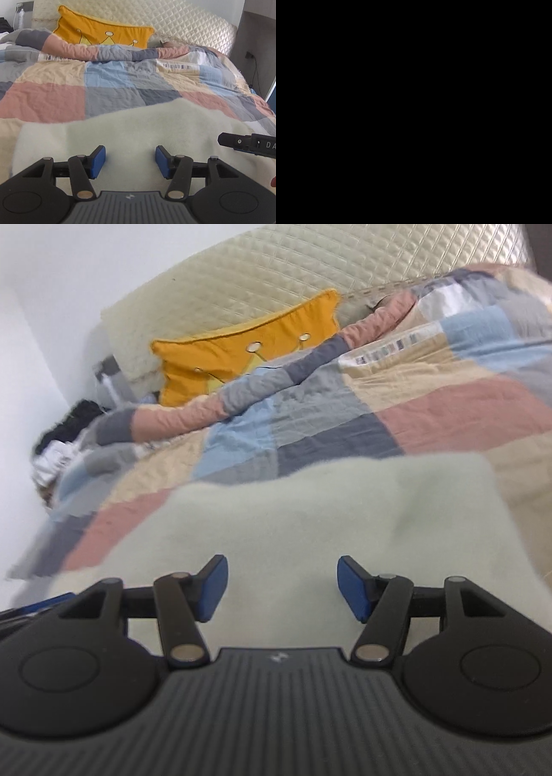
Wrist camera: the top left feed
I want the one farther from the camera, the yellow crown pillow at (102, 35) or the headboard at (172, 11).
Of the yellow crown pillow at (102, 35) and the headboard at (172, 11), the more remote from the camera is the headboard.
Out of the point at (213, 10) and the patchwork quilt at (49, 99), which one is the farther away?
When the point at (213, 10) and the patchwork quilt at (49, 99) are compared by camera distance, the farther is the point at (213, 10).
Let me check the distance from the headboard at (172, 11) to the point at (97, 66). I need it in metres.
A string stretched from the headboard at (172, 11) to the point at (97, 66) would measure 0.860 metres.
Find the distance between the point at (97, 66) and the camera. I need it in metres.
The point at (97, 66) has a depth from the camera of 0.602 metres.
